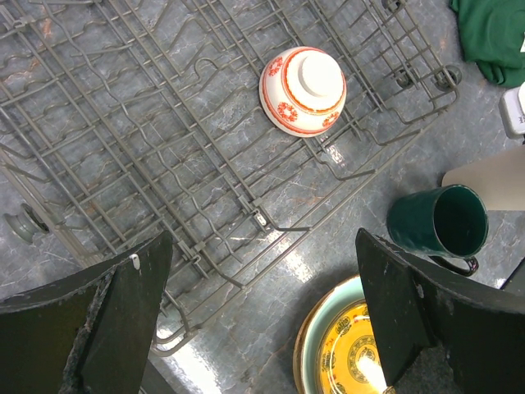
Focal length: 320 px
the tall beige cup located at 496,176 side-to-side offset from the fingertips ... right 11.3 in
axial distance tip to the red-and-white patterned bowl located at 301,84 ... 9.7 in
sideways offset of the dish rack located at 137,135 from fingertips ... left 5.6 in
lateral correction for the glossy dark green mug located at 441,222 ... right
the glossy dark green mug located at 441,222 approach depth from the jaw tips ... 7.0 in
fingertip approach offset of the tall beige cup located at 496,176 ... 7.5 in
the red-and-white patterned bowl located at 301,84 horizontal side vs hand ... right
